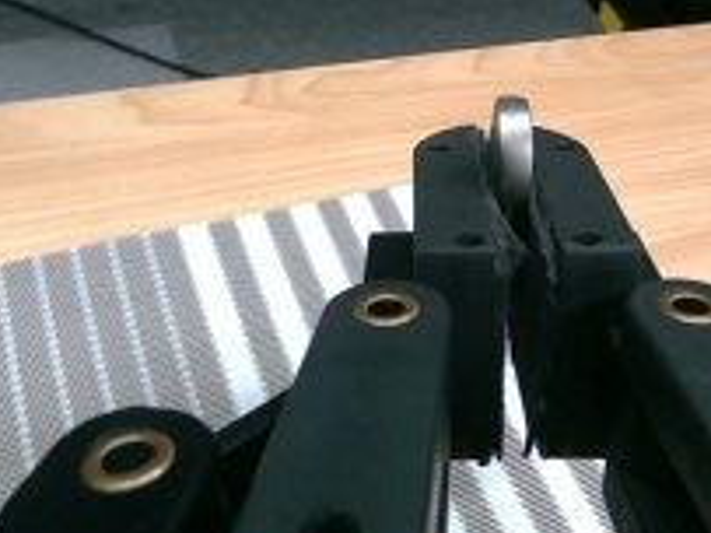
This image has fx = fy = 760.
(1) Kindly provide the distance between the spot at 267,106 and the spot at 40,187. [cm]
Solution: Close to 10.3cm.
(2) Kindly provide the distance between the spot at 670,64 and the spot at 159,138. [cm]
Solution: Close to 29.1cm.
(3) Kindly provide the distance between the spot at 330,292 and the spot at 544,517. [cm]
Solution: Close to 11.3cm.
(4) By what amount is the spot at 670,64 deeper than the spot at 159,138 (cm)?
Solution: By about 8.9cm.
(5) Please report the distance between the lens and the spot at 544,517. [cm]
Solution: About 25.8cm from the camera.
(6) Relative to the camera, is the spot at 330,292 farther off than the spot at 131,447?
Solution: Yep.
